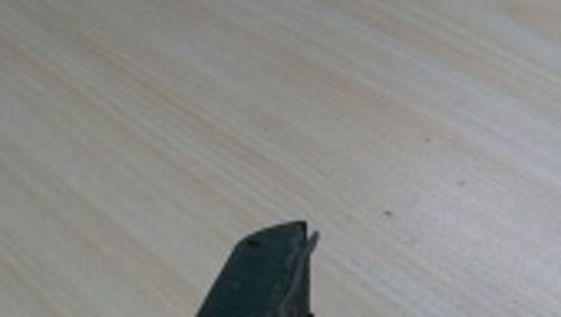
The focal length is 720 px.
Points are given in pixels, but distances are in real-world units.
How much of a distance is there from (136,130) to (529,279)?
0.130 metres

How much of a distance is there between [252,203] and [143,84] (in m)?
0.067

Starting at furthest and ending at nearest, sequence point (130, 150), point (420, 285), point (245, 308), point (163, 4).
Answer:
point (163, 4), point (130, 150), point (420, 285), point (245, 308)

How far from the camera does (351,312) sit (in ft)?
0.575

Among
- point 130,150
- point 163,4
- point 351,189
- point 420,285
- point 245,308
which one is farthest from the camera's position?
point 163,4

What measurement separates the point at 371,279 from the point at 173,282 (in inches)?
2.10

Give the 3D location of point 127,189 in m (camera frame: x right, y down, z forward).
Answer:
(-0.044, 0.010, 0.219)

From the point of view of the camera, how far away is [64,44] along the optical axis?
27.1cm

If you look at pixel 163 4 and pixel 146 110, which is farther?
pixel 163 4

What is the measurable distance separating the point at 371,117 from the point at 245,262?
5.15 inches

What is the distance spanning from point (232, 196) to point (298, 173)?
0.020m

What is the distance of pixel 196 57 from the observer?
0.251m

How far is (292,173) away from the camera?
20.9 cm

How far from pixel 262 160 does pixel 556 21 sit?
10.3 centimetres

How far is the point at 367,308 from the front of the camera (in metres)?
0.175

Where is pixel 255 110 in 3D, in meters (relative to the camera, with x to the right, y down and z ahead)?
(-0.007, -0.014, 0.228)

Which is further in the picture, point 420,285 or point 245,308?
point 420,285

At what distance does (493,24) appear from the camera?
0.751 feet

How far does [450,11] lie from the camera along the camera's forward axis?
0.778ft

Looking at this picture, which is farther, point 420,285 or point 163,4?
point 163,4

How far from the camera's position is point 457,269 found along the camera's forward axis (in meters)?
0.176

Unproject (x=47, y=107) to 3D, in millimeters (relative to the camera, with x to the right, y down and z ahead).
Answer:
(-75, -16, 251)

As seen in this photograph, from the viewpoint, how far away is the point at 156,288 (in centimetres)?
19.4
